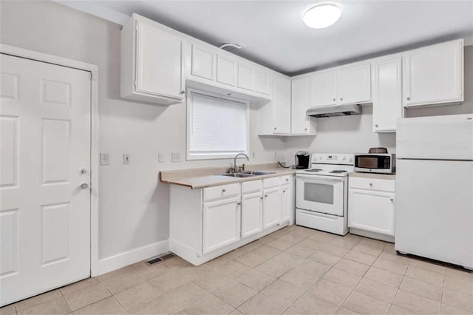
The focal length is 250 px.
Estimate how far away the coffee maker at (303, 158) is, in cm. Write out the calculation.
Edge pixels: (302, 150), (302, 169)
True size ≈ 32.2 cm
Size in the image = 169 − 150 = 19 px
Depth = focal length × true size ÷ size in the image = 250 × 32.2 ÷ 19 = 423.7 cm
